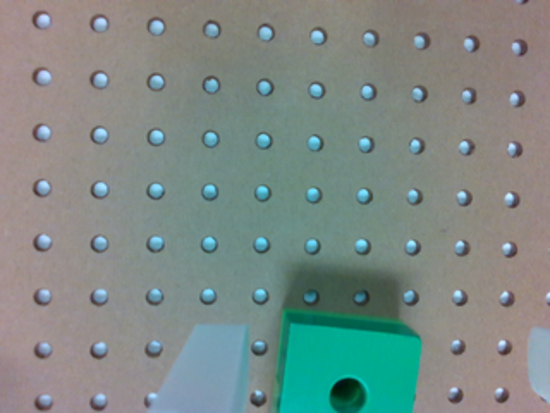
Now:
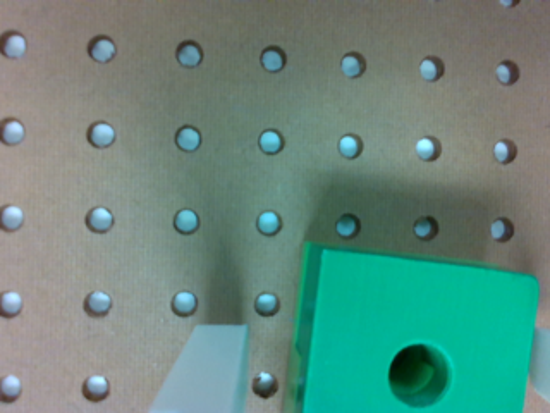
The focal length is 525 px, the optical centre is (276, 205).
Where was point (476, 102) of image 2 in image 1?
[394, 216]
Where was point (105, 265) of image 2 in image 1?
[158, 325]
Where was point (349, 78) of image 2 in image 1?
[312, 203]
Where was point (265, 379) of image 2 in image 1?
[258, 394]
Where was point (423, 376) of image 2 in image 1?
[354, 394]
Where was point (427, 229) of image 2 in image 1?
[362, 297]
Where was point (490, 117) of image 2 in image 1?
[403, 226]
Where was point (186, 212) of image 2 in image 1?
[208, 290]
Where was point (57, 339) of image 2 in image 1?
[129, 371]
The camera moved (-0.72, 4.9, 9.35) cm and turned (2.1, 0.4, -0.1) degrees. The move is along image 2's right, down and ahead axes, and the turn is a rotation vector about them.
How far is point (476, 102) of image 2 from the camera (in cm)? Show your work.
In image 1: (394, 216)
Lens distortion: small
Corrected for the turn = (394, 216) rotated by (-2.1, -0.4, 0.1) degrees = (390, 235)
Disparity in y = 235 - 102 = 133 px
Pixels from centre = 235 - 205 = 30 px
Depth = (focal length * move down - pixels from centre * move ahead) / disparity = (525 * 4.9 - 30 * 9.35) / 133 = (2572.5 - 280.5) / 133 = 2292 / 133 = 17.2 cm
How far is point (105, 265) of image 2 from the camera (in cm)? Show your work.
In image 1: (158, 325)
Lens distortion: small
Corrected for the turn = (158, 325) rotated by (-2.1, -0.4, 0.1) degrees = (153, 345)
Disparity in y = 345 - 265 = 80 px
Pixels from centre = 345 - 205 = 140 px
Depth = (focal length * move down - pixels from centre * move ahead) / disparity = (525 * 4.9 - 140 * 9.35) / 80 = (2572.5 - 1309) / 80 = 1263.5 / 80 = 15.8 cm
